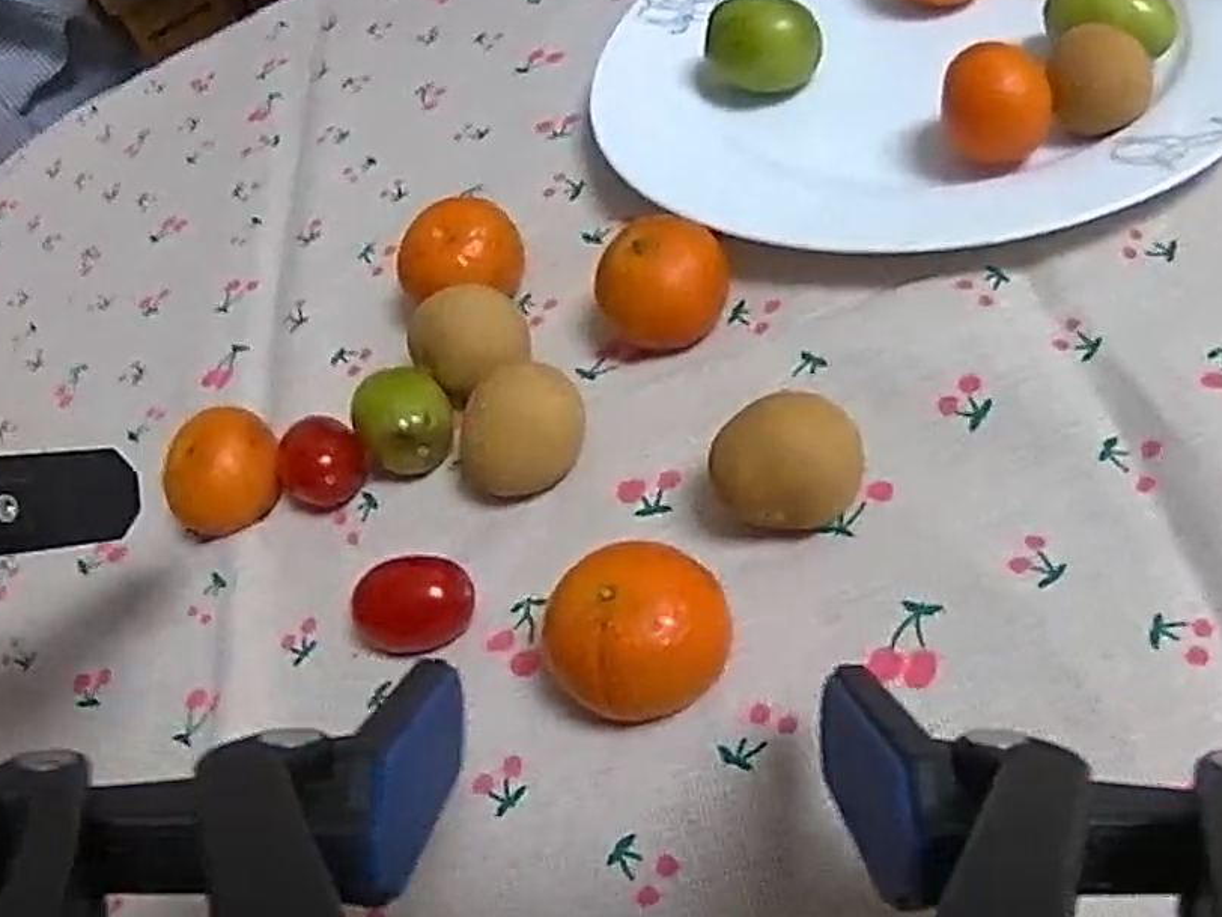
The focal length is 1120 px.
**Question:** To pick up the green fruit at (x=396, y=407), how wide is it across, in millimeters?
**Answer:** Looks like 22 millimeters.

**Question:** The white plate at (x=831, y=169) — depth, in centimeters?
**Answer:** 27.8 centimeters.

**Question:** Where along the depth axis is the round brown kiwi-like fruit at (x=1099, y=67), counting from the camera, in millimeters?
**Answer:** The depth is 240 millimeters.

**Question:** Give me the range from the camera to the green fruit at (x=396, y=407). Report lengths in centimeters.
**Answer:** Somewhere near 25.0 centimeters.

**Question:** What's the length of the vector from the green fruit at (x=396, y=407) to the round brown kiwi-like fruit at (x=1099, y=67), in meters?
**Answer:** Straight line: 0.183 meters.

